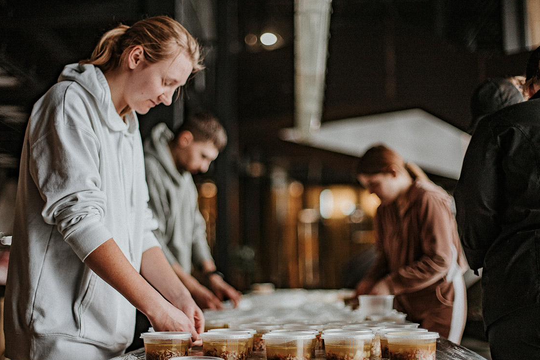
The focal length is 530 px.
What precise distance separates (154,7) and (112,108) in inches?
77.3

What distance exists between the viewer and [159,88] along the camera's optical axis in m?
1.70

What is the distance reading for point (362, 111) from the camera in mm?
6827

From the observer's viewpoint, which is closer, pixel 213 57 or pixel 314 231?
pixel 213 57

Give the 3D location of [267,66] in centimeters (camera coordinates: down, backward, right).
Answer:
(-151, -710, -4)

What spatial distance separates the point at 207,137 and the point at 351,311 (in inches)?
49.3

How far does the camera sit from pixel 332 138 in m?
8.33

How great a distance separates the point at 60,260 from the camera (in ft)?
4.83

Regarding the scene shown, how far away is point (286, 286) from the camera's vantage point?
10.5 meters

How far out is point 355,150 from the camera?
8471mm

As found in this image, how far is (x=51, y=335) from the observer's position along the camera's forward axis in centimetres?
142

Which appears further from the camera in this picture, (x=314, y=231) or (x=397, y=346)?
(x=314, y=231)

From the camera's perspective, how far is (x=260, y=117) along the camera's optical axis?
7316mm

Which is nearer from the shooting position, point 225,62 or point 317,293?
point 317,293

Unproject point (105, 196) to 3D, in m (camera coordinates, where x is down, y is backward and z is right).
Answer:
(0.05, -1.47, -0.45)

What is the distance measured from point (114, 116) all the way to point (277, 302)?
6.19 ft

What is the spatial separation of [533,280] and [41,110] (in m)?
1.40

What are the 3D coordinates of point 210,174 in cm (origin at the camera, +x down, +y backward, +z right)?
(-6, -646, -72)

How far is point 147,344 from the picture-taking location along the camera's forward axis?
138 cm

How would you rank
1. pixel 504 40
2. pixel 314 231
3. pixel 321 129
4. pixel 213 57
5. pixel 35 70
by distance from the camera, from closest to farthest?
1. pixel 35 70
2. pixel 504 40
3. pixel 213 57
4. pixel 321 129
5. pixel 314 231

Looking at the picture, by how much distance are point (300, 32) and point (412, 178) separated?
1.33 meters

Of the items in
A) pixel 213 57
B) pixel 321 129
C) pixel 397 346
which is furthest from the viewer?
pixel 321 129

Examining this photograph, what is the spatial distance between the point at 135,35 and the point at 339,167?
333 inches
